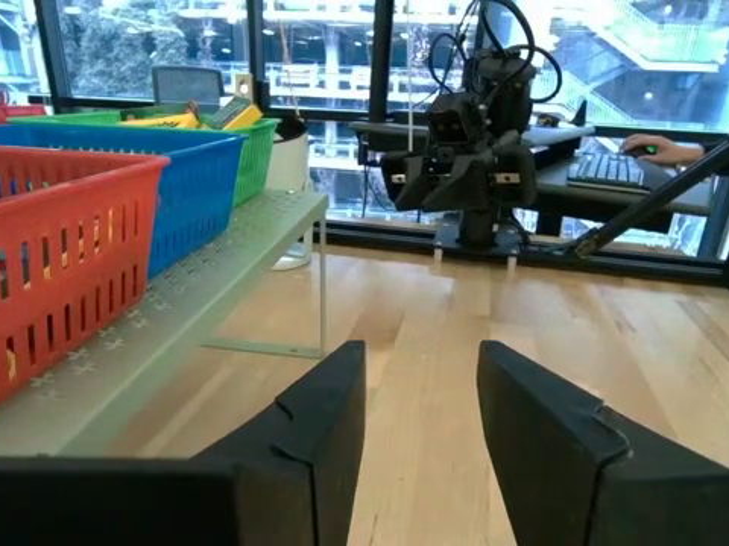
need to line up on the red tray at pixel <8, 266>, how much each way Left by 111 mm and up by 13 mm
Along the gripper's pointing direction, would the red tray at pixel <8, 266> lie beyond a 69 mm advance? No
